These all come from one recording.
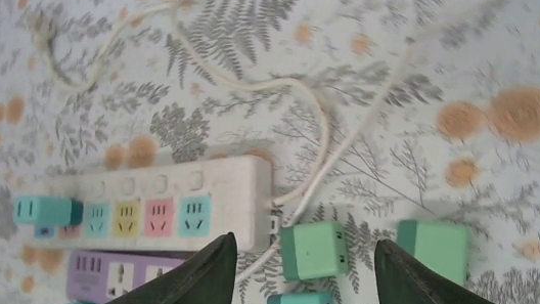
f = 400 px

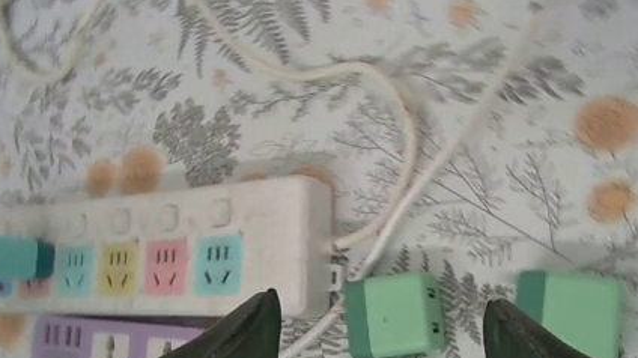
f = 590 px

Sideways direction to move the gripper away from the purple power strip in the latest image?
right
